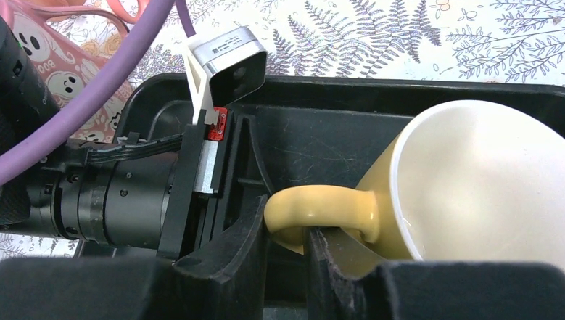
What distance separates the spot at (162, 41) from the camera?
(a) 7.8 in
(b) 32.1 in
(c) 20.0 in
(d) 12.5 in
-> d
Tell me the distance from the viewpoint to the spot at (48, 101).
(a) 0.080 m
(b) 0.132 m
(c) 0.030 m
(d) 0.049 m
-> b
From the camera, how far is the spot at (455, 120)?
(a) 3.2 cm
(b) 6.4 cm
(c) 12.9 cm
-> c
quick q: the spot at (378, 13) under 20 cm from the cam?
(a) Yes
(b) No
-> b
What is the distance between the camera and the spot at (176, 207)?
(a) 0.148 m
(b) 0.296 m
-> a
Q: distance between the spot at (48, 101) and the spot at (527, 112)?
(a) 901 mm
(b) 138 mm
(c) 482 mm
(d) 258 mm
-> d
